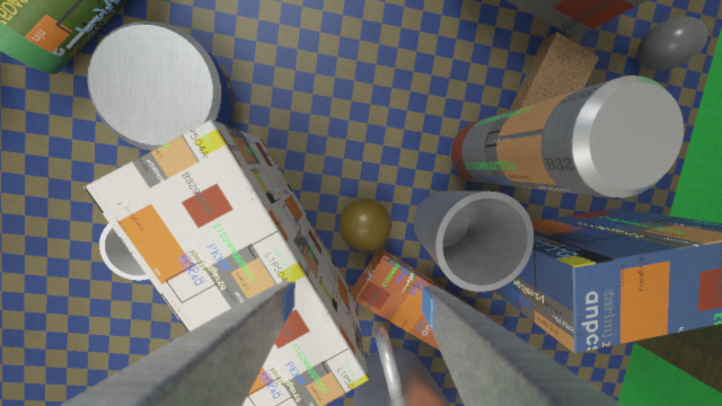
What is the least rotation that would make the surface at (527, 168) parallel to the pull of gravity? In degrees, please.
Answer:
0
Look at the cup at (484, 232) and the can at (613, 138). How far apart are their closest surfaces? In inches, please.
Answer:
0.3
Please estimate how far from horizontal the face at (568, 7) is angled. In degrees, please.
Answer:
90
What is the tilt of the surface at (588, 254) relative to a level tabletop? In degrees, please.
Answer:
90
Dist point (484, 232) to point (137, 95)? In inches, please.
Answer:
10.8
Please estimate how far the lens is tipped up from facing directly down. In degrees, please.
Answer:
10
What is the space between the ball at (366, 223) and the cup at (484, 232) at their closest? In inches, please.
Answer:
0.9
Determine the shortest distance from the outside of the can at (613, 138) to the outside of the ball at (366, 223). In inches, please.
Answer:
2.8
